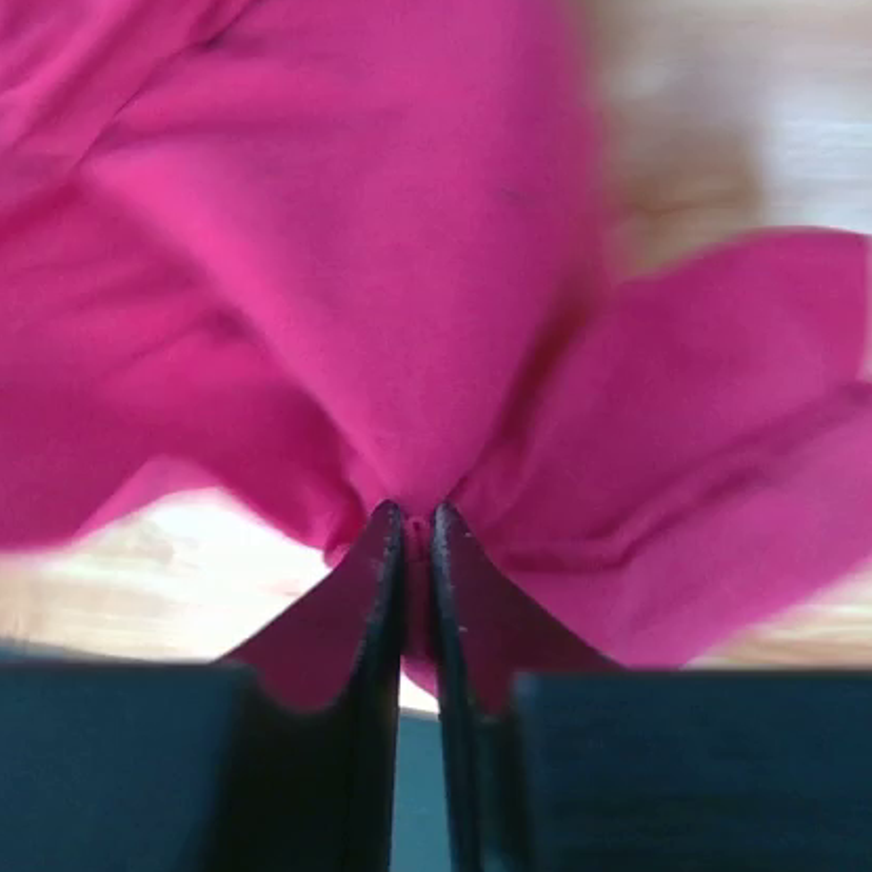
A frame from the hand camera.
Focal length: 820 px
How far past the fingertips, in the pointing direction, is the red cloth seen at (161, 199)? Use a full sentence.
The red cloth seen at (161, 199) lies ahead of the gripper tips, along the gripper axis, by 154 mm.

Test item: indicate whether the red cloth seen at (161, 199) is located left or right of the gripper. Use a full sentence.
The red cloth seen at (161, 199) lies to the gripper's left.

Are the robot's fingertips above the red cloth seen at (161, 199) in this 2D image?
No.

